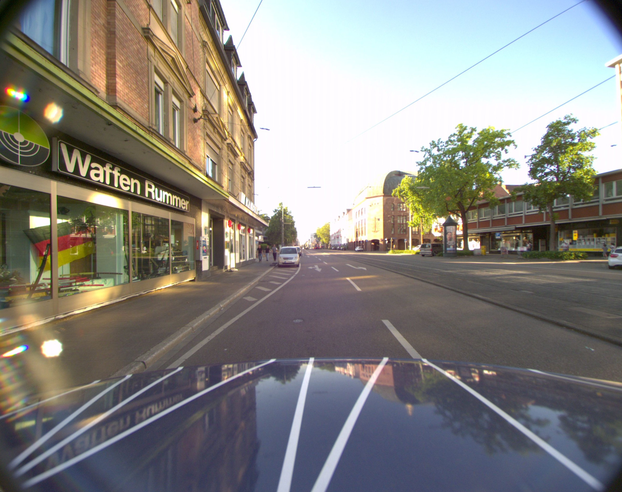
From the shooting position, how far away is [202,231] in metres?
10.2

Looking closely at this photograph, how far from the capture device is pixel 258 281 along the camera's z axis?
1048cm

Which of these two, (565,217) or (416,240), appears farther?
(416,240)

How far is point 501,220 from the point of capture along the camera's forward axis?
1210 inches

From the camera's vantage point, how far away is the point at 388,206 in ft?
206

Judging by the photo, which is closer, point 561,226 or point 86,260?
point 86,260

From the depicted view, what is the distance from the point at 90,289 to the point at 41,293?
84 cm

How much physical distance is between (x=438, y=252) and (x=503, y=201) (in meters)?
10.9

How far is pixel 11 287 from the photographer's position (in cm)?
417

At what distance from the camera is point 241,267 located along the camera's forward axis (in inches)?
658

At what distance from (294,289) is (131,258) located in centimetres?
545

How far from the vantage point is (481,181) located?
24.4 metres

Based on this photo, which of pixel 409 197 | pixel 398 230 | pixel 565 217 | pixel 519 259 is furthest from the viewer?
pixel 398 230

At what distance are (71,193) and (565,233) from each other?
48217mm

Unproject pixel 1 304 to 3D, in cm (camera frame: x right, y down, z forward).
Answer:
(-544, 97, 382)

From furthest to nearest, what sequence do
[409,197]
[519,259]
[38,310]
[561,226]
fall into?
[409,197]
[561,226]
[519,259]
[38,310]

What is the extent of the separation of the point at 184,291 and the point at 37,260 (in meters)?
3.94

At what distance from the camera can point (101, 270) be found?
217 inches

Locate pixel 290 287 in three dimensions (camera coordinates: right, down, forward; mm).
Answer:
(-878, 1600, 8988)

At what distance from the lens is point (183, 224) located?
8.42 meters

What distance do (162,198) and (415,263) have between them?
17020mm

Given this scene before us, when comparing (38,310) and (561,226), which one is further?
(561,226)

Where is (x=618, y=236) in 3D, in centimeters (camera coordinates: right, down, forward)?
(2938, -109, 2097)
